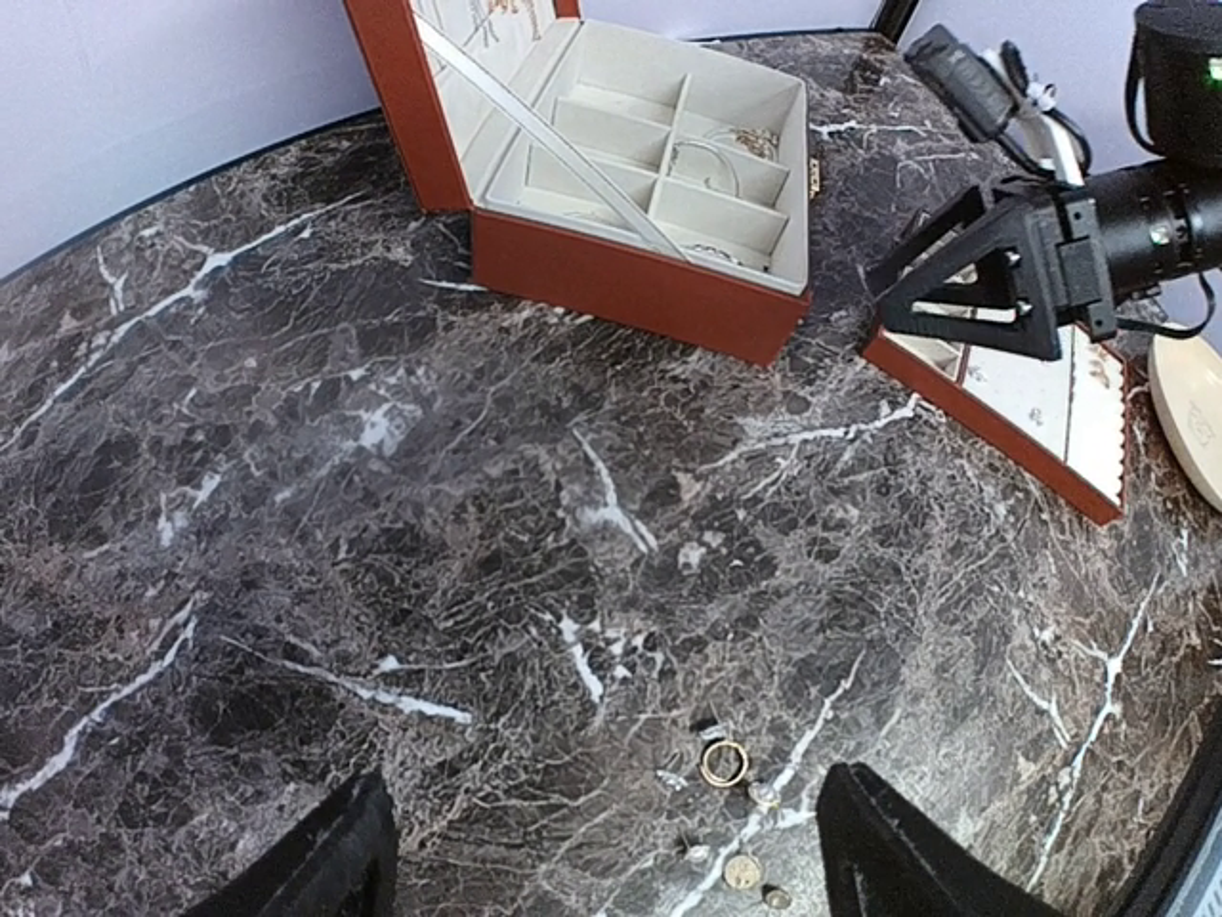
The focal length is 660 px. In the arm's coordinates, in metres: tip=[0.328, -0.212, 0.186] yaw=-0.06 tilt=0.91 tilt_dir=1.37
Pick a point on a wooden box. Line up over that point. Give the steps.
Wooden box: pixel (684, 220)
Where the gripper would land: (533, 788)
Error right in the picture ≈ 0.081 m
Error up in the picture ≈ 0.311 m
Picture right, in the arm's axes = (cos(yaw), sin(yaw)) = (cos(-0.06), sin(-0.06)) = (0.998, -0.060)
Picture up, in the arm's axes = (-sin(yaw), cos(yaw)) = (0.060, 0.998)
Move = error right · picture right + error up · picture up = 0.081 · (0.998, -0.060) + 0.311 · (0.060, 0.998) = (0.099, 0.306) m
Target = tip + move = (0.328, -0.212) + (0.099, 0.306) = (0.427, 0.094) m
Length of the move = √(0.099² + 0.306²) = 0.322 m
Lined up before moving (within 0.02 m)? 0.322 ≥ 0.02, so no
